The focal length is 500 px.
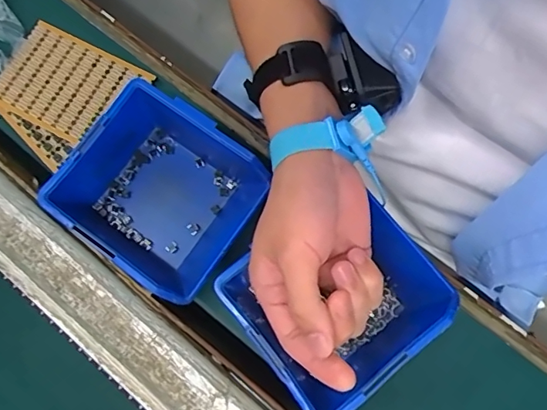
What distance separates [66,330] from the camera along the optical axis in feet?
1.134

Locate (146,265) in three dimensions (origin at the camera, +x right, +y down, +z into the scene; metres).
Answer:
(-0.102, 0.048, 0.401)

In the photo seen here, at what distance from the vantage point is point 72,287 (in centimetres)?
34.3

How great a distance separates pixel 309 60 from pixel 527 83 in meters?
0.145

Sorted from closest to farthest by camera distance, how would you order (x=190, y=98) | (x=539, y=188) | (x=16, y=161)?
(x=539, y=188)
(x=16, y=161)
(x=190, y=98)

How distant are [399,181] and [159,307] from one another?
202 millimetres

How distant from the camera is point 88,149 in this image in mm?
365

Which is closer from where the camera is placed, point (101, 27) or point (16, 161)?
point (16, 161)

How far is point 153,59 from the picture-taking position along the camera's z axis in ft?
1.412

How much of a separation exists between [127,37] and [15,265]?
0.212 m

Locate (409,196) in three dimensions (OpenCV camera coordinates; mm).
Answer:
(106, -7, 399)

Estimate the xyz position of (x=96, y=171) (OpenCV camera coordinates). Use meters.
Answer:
(-0.141, -0.027, 0.392)

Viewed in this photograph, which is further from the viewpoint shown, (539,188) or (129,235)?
(129,235)

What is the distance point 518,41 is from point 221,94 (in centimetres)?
29.4

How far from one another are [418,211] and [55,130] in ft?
1.026

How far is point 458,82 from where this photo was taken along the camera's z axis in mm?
289

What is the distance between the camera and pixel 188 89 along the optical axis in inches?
16.83

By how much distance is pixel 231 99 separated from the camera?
1.598ft

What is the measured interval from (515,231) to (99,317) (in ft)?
0.864

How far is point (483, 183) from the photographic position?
0.352 m

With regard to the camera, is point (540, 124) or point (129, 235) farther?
point (129, 235)

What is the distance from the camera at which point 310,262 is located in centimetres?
28.8

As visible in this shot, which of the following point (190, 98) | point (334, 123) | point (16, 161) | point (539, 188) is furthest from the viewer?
point (190, 98)
